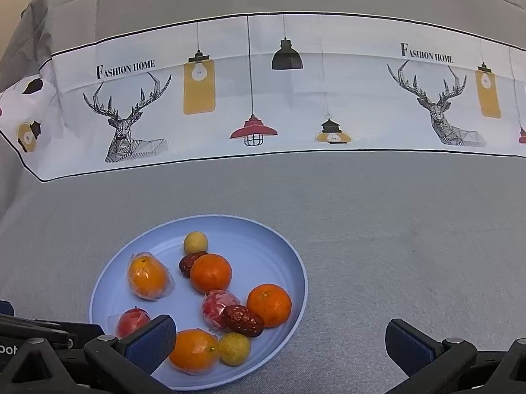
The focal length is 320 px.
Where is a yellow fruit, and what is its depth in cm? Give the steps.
Pixel: (234, 347)
Endpoints: (218, 341), (247, 356)
Apparent size = √((247 - 218)² + (356 - 341)²) = 33 px
True size ≈ 2.4 cm
Depth = focal length × true size / apparent size = 320 × 2.4 / 33 = 23.3 cm
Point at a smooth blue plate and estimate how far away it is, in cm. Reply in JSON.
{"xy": [261, 257], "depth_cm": 32.7}
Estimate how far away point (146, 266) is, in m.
0.28
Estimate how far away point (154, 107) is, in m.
0.55
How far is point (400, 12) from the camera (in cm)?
51.3
